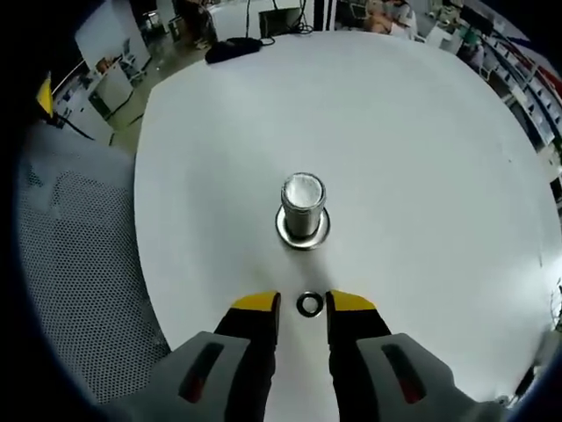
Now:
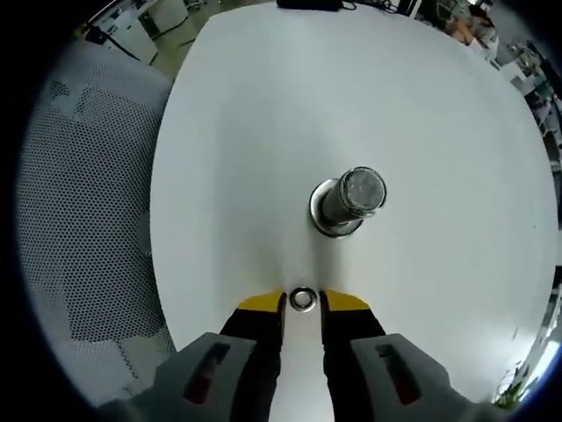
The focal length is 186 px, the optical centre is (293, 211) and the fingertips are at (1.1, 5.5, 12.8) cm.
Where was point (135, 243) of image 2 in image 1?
[141, 321]
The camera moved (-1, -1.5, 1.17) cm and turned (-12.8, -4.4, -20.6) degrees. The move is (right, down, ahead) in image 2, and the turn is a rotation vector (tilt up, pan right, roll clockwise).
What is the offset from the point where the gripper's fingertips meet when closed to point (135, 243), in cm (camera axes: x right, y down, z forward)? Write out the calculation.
Match in image 1: (141, 321)
Lens distortion: too large to triangulate
Depth by eye ≈ 14.0 cm
Right of the camera ≈ -16.5 cm
Down from the camera ≈ 3.3 cm
Offset = (right, down, depth) - fingertips = (-16.5, 3.3, 14.0) - (1.1, 5.5, 12.8) = (-17.6, -2.2, 1.2) cm
Is that point where the fingertips would close? no
